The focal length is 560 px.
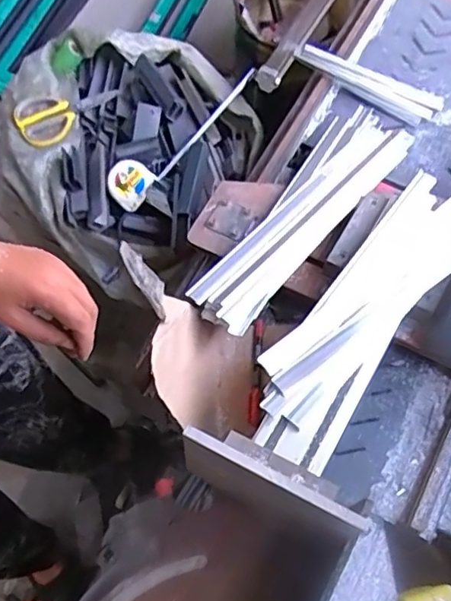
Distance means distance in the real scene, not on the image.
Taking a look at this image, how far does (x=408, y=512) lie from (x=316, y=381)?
19.2 cm

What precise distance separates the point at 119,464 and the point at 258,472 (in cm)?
86.0

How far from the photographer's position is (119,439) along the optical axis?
4.217 ft

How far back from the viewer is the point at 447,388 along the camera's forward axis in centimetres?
69.3

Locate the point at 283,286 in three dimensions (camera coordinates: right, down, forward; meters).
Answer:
(0.071, -0.013, 0.714)

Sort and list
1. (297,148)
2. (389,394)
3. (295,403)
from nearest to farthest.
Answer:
(295,403)
(389,394)
(297,148)

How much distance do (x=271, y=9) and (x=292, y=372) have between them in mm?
1386

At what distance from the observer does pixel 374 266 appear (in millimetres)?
674

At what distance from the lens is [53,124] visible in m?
0.977

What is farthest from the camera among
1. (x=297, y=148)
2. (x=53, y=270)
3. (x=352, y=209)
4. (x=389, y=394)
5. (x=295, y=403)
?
(x=297, y=148)

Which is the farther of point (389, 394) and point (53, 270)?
point (389, 394)

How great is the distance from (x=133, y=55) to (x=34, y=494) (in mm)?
915

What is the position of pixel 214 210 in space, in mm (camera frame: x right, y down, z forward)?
(-15, -108, 761)

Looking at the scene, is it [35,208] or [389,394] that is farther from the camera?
[35,208]

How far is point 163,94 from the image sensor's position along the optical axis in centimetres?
97.7

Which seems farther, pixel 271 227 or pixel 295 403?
pixel 271 227

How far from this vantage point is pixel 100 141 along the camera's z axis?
975 millimetres

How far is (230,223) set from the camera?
75.2 cm

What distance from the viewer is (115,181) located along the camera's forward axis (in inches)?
36.14

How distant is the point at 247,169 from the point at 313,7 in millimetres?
958

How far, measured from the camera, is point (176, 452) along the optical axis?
1253 millimetres

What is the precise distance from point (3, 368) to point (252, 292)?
0.321 m

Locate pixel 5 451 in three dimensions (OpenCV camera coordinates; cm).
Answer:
(-37.0, 25.4, 90.5)
